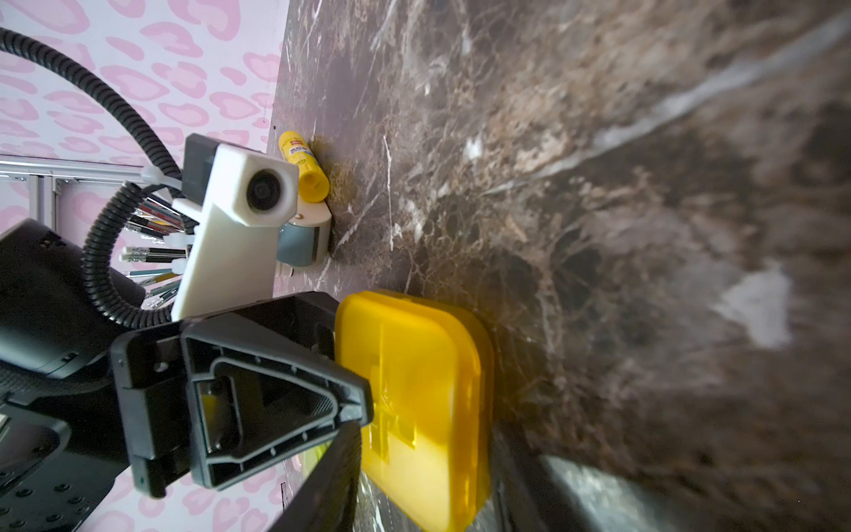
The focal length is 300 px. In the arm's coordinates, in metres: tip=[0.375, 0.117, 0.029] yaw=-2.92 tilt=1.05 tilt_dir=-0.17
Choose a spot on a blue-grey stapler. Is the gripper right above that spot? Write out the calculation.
Blue-grey stapler: at (302, 240)
Going straight down, the gripper lands at: (424, 436)
Offset right in the image ≈ -0.164 m
Offset up in the image ≈ 0.052 m
Image right, in the arm's axes = (cos(yaw), sin(yaw)) = (cos(-2.92), sin(-2.92)) = (-0.976, -0.220)
Image up, in the arm's axes = (-sin(yaw), cos(yaw)) = (0.220, -0.976)
Move = offset right · image right + offset up · image up = -0.164 · (-0.976, -0.220) + 0.052 · (0.220, -0.976) = (0.172, -0.015) m
Goal = tip + move = (0.375, 0.117) + (0.172, -0.015) = (0.547, 0.102) m
Length of the move = √(0.172² + (-0.015)²) = 0.173 m
Lined up (within 0.02 m)? 0.173 ≥ 0.02, so no
